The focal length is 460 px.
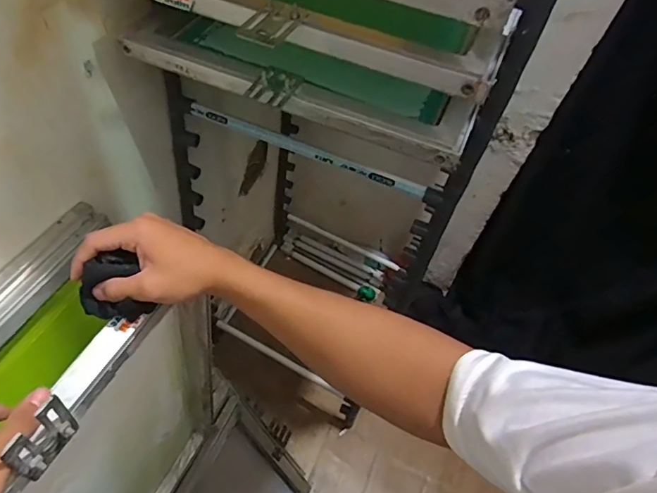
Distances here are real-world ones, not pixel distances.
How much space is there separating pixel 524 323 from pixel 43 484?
1.411 m

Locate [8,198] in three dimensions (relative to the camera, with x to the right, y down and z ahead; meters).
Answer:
(-0.440, -0.065, 0.580)

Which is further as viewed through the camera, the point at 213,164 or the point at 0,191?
the point at 213,164

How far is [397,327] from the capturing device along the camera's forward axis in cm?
38.7

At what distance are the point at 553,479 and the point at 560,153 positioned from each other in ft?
3.506

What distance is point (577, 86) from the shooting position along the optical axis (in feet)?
3.722

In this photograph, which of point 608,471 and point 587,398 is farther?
point 587,398

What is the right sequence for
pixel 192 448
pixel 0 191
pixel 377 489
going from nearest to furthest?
1. pixel 0 191
2. pixel 192 448
3. pixel 377 489

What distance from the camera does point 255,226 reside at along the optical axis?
5.476 ft

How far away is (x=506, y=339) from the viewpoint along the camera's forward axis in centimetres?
163.4

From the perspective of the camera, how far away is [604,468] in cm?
26.7

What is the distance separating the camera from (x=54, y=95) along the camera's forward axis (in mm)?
593

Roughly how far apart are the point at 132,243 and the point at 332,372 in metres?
0.209

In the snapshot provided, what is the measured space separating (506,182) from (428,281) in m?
0.516

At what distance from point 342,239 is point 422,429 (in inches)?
54.51

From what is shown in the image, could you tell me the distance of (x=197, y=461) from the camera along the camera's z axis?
94.4cm

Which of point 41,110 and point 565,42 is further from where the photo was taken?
point 565,42

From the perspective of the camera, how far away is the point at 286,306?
400mm

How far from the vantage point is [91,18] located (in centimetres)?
60.3

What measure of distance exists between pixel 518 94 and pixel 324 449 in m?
1.113

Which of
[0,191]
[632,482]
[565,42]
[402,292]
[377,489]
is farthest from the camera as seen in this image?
[402,292]

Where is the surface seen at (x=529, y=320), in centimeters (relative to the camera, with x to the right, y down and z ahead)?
(61.7, 22.9, 152.2)

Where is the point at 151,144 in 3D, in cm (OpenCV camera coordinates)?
(-34.4, -19.8, 85.3)
